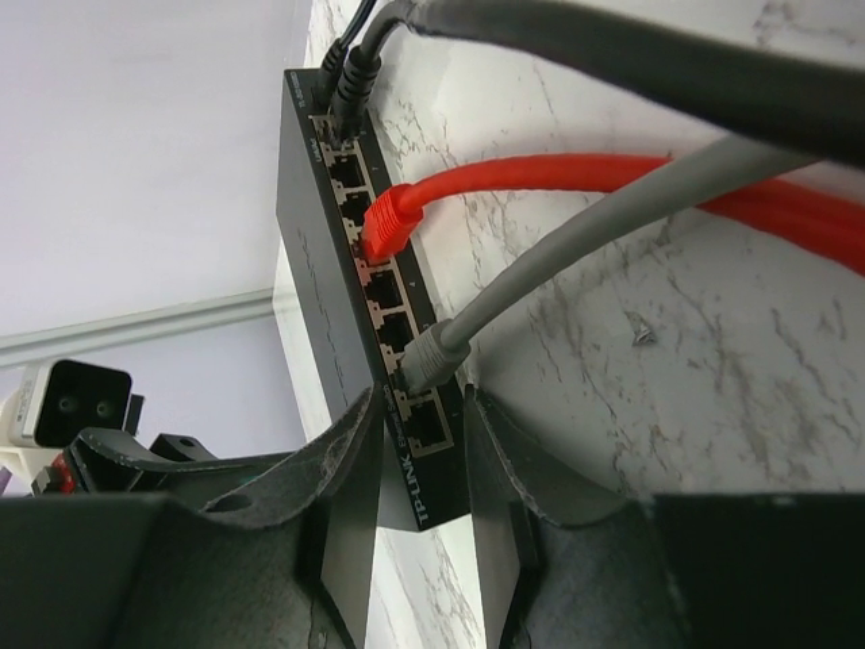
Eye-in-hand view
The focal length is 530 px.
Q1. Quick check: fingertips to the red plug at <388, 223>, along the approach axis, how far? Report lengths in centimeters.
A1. The red plug at <388, 223>: 3.4 centimeters.

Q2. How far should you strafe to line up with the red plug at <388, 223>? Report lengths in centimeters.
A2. Roughly 0.9 centimeters to the left.

